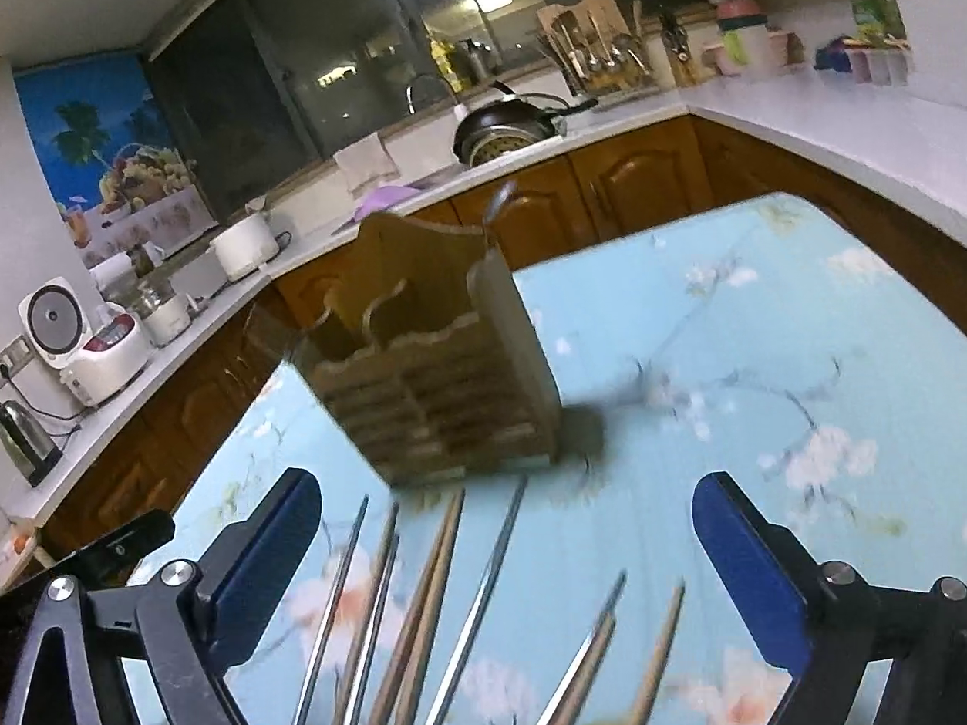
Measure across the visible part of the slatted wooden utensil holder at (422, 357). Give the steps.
Physical size ≈ 18.5 cm
Edge pixels: (361, 222), (466, 468)
Size in pixels = √((466 - 361)² + (468 - 222)²) = 267 px
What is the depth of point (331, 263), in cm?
145.0
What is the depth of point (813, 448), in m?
0.218
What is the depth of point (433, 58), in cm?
154.8
